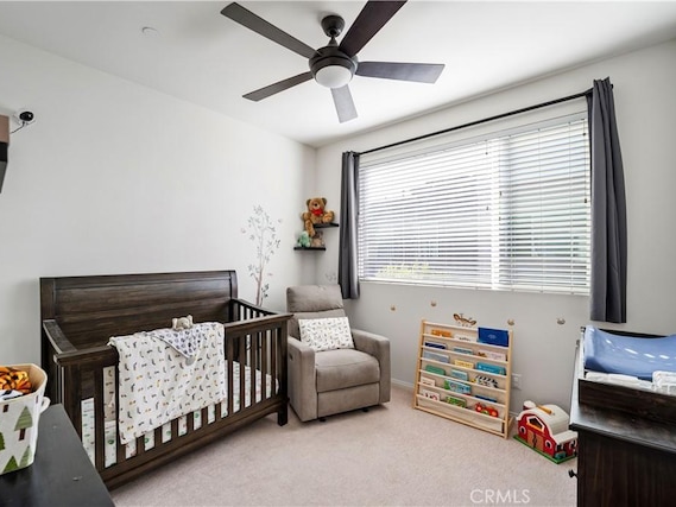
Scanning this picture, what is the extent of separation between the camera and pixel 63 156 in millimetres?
2215

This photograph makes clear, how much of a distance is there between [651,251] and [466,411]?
1.65 m

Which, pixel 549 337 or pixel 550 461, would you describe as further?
pixel 549 337

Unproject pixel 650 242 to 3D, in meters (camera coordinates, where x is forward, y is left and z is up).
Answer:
(2.21, -1.96, 0.07)

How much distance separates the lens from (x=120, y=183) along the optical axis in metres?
2.48

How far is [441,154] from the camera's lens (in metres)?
3.13

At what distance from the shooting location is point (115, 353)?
169cm

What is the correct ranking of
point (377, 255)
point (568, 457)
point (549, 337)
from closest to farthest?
point (568, 457) → point (549, 337) → point (377, 255)

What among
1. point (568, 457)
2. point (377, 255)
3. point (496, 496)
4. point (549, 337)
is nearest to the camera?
point (496, 496)

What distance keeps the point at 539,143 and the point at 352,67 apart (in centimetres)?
163

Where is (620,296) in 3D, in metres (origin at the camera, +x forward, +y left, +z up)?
(2.23, -1.79, -0.27)

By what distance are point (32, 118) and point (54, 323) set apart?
1277 millimetres

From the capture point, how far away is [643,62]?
223 cm

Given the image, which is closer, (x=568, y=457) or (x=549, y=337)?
(x=568, y=457)

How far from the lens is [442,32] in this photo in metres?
2.02

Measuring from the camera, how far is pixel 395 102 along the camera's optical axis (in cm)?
292

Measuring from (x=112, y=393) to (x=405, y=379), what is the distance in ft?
8.05

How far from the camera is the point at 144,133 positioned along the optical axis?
2.60 metres

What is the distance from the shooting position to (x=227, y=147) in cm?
317

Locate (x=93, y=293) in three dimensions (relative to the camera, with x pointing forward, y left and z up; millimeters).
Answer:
(2254, 1651, -272)

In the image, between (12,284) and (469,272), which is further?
(469,272)

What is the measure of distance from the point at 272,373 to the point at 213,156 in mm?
1954

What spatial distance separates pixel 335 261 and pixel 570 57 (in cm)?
262
